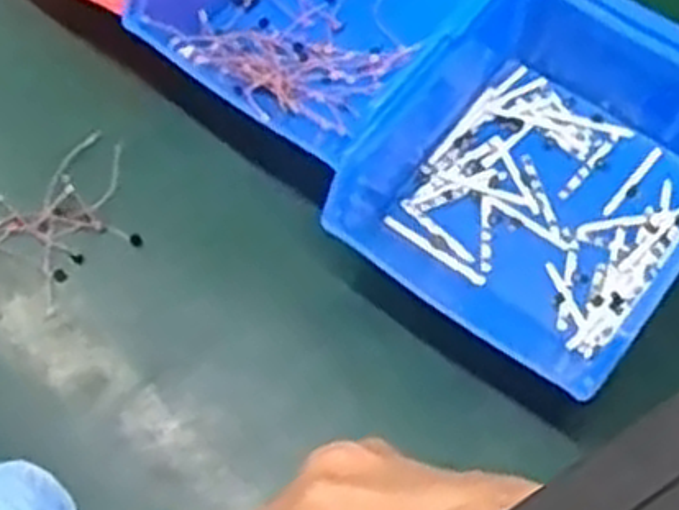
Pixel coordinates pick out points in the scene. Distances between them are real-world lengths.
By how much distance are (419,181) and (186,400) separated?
0.133m

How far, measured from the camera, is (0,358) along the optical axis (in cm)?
45.4

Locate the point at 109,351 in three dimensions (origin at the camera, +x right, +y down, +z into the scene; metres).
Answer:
(-0.092, 0.039, 0.456)

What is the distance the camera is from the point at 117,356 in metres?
0.454

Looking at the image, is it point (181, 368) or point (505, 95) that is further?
point (505, 95)

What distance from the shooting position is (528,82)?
50.1cm

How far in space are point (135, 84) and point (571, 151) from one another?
0.195 m

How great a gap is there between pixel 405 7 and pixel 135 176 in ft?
0.474

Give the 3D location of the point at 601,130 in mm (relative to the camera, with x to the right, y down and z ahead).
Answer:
(112, -53, 491)

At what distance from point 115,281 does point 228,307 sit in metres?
0.049

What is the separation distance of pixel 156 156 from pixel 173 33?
0.053 metres

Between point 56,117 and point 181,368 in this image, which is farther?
point 56,117

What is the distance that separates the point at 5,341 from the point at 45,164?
0.265ft

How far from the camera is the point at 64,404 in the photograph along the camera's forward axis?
17.56 inches

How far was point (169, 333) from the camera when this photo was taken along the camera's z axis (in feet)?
1.500

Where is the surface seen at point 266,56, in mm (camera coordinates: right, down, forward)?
(-32, -88, 504)

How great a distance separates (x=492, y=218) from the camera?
0.478 meters

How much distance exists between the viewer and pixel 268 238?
47.5 cm

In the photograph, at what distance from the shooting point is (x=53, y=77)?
51.3 centimetres

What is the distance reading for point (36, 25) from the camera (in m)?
0.529
